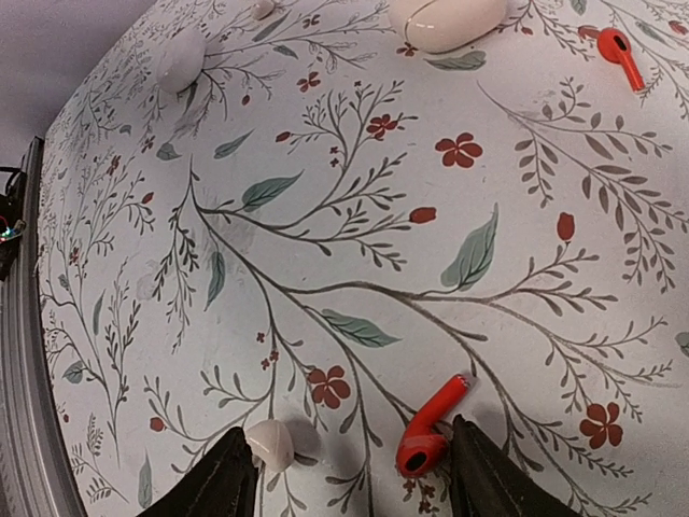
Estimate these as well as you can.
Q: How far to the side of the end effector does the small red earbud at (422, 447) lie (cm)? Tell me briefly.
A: 1.9 centimeters right, roughly.
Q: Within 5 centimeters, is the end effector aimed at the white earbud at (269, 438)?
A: Yes
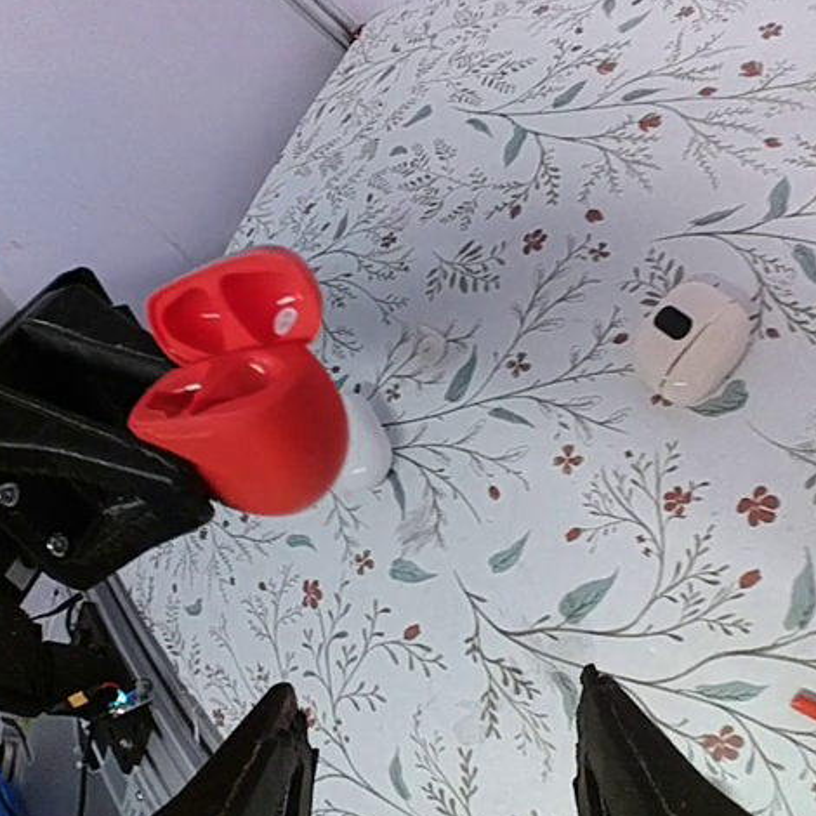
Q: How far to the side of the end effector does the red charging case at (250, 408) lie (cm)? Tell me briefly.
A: 3.1 centimeters left, roughly.
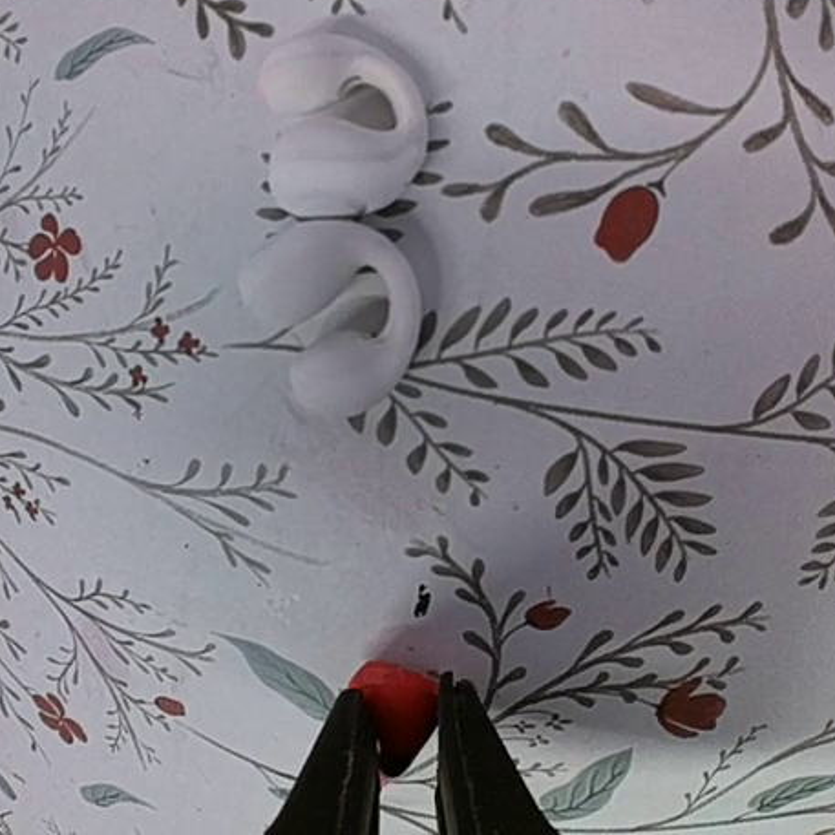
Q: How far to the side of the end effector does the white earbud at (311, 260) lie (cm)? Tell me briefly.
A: 1.2 centimeters left, roughly.
